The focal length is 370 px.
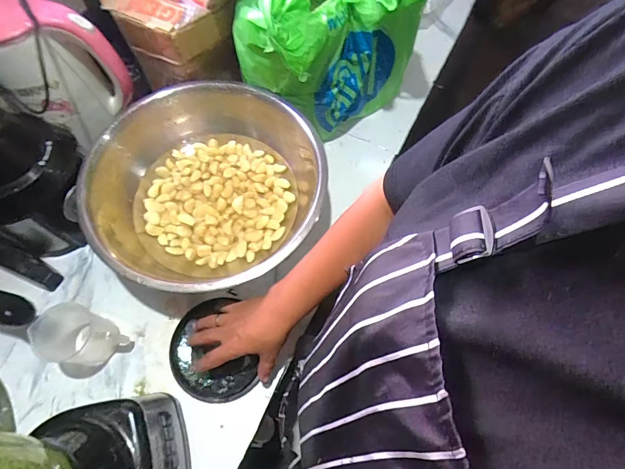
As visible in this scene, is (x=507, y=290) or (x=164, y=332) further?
(x=164, y=332)

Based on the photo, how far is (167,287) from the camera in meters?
0.478

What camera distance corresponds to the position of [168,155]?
650 mm

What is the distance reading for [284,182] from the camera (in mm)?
642

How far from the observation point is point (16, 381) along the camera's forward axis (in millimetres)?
562

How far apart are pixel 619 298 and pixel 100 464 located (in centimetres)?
47.6

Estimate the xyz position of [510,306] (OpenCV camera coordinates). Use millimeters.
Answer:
(95, 34, 179)

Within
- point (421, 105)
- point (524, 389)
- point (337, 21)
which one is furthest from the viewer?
point (421, 105)

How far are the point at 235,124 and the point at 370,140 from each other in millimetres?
261

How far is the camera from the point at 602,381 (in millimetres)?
139

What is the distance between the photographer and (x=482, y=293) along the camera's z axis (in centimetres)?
19.1

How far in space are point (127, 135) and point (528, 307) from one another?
0.616m

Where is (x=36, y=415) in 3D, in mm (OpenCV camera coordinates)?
(-395, 259, 534)

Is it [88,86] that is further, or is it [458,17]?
[458,17]

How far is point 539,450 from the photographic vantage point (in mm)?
153

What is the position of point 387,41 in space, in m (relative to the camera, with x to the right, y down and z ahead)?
(0.121, -0.311, 0.602)

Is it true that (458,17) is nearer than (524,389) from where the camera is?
No

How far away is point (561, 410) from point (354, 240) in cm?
28.7

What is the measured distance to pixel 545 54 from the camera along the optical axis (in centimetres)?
22.3

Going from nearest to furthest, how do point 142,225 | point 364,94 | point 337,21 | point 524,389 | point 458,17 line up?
point 524,389 → point 337,21 → point 142,225 → point 364,94 → point 458,17

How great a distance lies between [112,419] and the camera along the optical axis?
41.2 cm

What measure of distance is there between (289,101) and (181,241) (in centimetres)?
29.1

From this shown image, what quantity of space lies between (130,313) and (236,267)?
18.4cm
